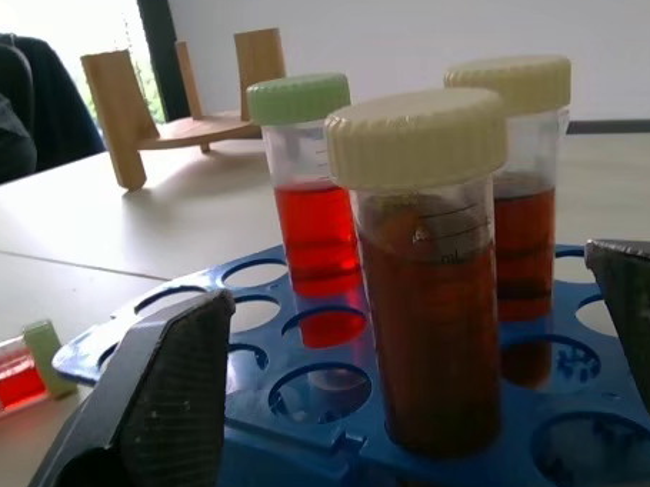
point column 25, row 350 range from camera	25.9 centimetres
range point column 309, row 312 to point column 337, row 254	2.4 centimetres
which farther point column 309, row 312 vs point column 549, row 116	point column 309, row 312
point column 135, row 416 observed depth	6.4 centimetres
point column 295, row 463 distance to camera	13.3 centimetres
